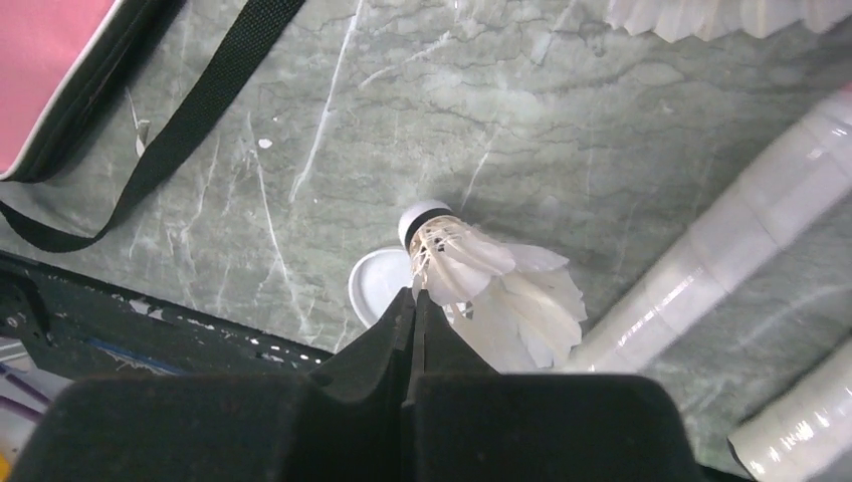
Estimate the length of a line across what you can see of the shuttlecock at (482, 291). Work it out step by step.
Real size ≈ 6.9 cm
Edge pixels: (411, 260), (580, 335)
Size in the image = √((580 − 411)² + (335 − 260)²) = 185 px
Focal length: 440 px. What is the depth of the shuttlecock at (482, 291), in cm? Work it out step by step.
Depth = focal length × real size / size in the image = 440 × 6.9 / 185 = 16.4 cm
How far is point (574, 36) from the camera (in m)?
0.16
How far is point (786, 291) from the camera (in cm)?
17.8
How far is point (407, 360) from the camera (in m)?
0.08
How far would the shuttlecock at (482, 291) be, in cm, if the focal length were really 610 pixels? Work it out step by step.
Depth = focal length × real size / size in the image = 610 × 6.9 / 185 = 22.8 cm
